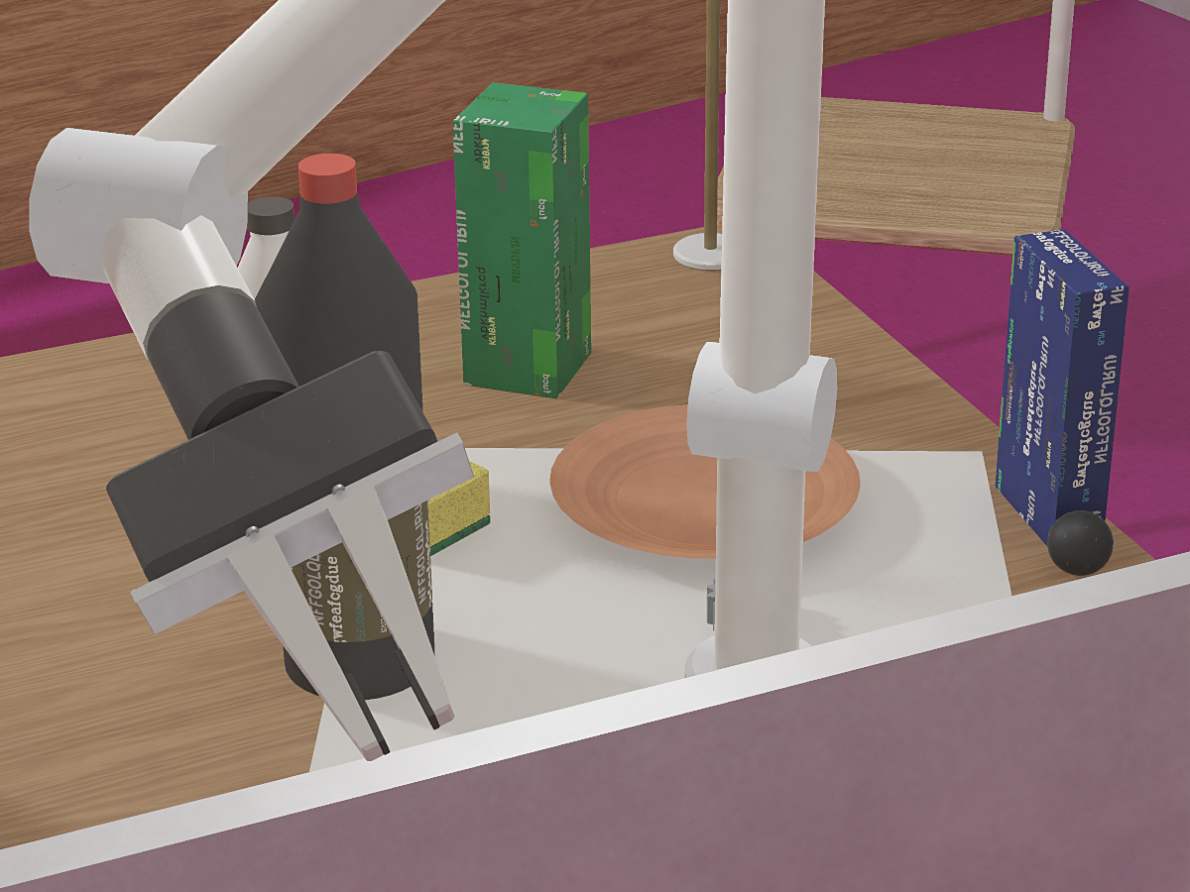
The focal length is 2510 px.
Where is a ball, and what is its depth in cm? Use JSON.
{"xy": [1080, 543], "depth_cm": 151.7}
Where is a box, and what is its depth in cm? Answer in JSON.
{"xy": [1059, 380], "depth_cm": 151.6}
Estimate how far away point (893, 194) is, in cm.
317.4
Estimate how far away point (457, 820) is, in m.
0.880
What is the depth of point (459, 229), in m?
1.710
